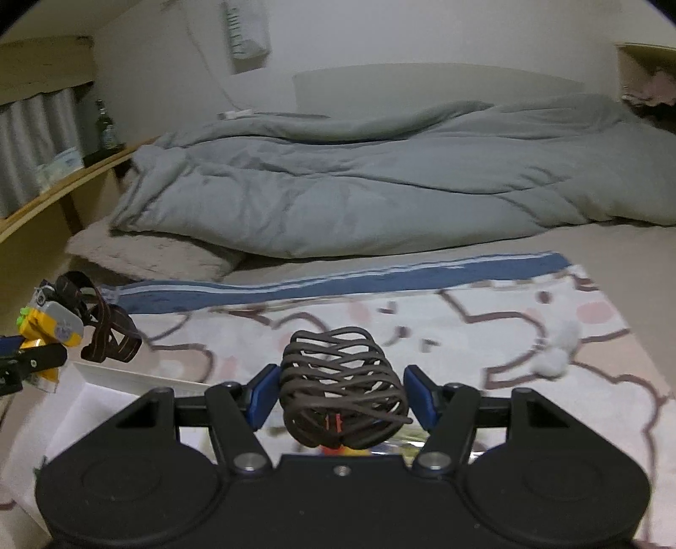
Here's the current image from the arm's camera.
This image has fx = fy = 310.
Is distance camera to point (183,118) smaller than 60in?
yes
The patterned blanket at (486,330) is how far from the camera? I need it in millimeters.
405mm
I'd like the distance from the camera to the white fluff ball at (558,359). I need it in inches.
12.2in
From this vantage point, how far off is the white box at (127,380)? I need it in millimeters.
371mm
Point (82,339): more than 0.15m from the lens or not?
yes
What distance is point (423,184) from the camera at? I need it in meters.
0.613m
